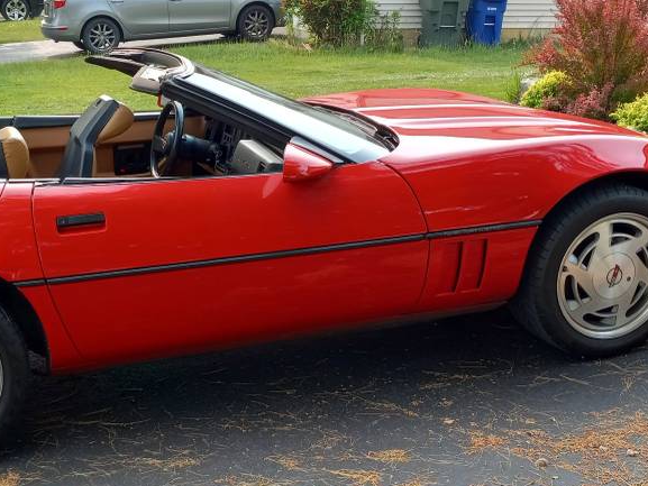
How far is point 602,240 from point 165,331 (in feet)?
5.68

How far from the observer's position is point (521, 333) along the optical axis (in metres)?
4.36

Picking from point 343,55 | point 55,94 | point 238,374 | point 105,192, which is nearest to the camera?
point 105,192

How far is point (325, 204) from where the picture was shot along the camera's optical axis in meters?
3.40

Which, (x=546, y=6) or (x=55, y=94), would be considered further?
(x=546, y=6)

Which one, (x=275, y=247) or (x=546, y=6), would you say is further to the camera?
(x=546, y=6)

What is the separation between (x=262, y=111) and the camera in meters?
3.58

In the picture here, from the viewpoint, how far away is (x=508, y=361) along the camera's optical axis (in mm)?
4072

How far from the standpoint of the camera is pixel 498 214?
368 centimetres

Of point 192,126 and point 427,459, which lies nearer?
point 427,459

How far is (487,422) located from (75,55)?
521 inches

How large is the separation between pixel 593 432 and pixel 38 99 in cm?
820

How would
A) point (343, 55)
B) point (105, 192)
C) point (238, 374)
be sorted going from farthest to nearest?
1. point (343, 55)
2. point (238, 374)
3. point (105, 192)

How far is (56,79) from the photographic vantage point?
1216cm

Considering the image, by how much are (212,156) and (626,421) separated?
1804 millimetres

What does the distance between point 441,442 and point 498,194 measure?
3.05 feet

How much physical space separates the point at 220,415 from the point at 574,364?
147 centimetres

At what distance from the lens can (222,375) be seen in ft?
12.8

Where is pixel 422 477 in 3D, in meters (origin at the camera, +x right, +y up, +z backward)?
(0.31, -0.75, -3.16)

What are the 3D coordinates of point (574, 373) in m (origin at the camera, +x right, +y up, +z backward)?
(0.97, -0.51, -3.97)

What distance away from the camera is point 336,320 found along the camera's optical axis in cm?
355

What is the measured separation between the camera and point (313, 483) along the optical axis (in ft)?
10.2

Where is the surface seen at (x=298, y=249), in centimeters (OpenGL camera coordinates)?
(-9, -2, -337)
